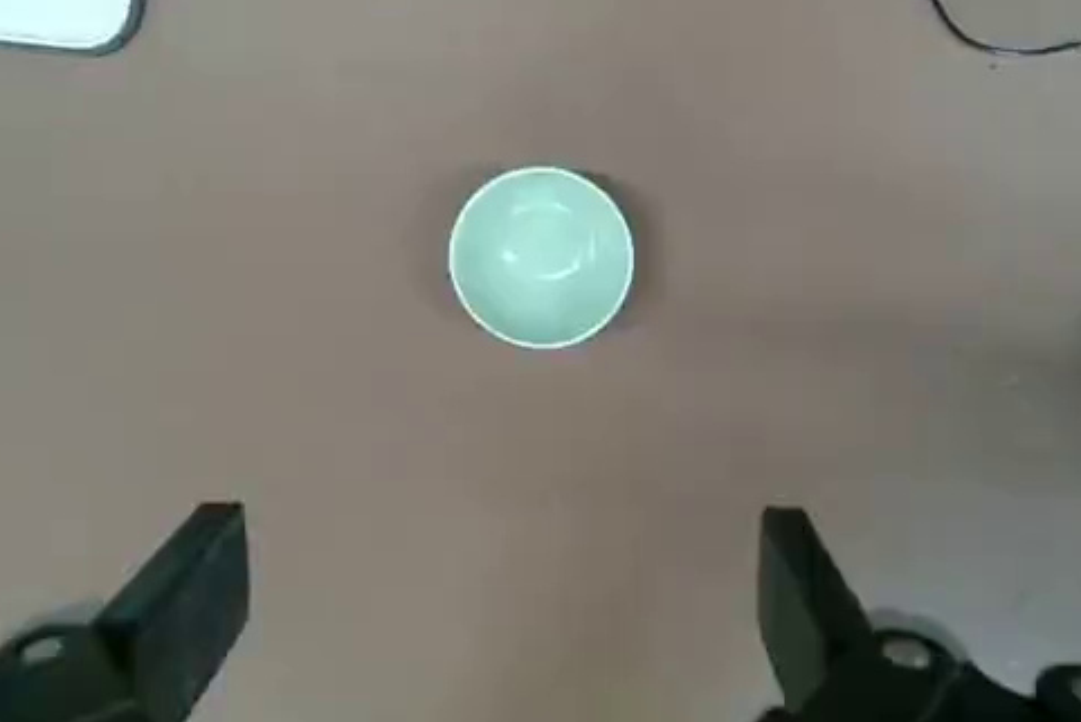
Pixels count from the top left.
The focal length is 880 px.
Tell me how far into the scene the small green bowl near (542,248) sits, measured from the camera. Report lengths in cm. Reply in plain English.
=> The range from the camera to the small green bowl near (542,248) is 61.8 centimetres.
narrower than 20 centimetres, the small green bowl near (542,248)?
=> yep
